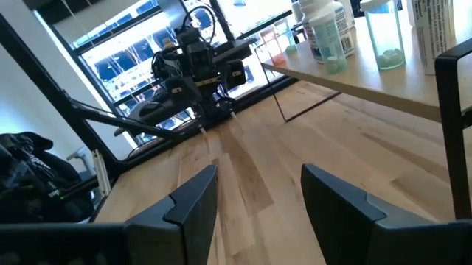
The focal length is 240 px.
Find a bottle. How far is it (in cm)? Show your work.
Location: (321, 23)
Edges: (321, 14), (340, 71)
Size in pixels = sqrt((340 - 321)^2 + (71 - 14)^2) = 60 px
Physical size ≈ 7.0 cm
Depth = focal length * physical size / size in pixels = 240 * 7.0 / 60 = 28.0 cm
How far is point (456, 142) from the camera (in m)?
0.14
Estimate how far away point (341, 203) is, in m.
0.07
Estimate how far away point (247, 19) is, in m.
3.15
